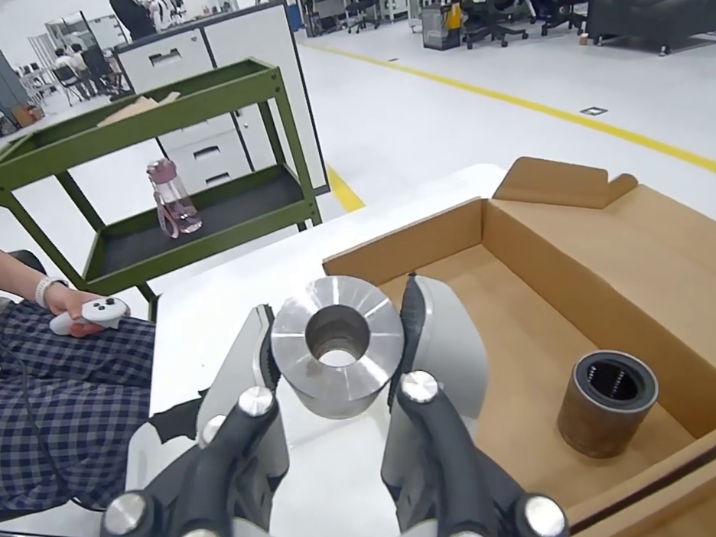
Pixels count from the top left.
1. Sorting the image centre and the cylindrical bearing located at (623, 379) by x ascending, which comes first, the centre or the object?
The centre
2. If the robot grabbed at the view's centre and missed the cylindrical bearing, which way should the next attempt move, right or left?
Right
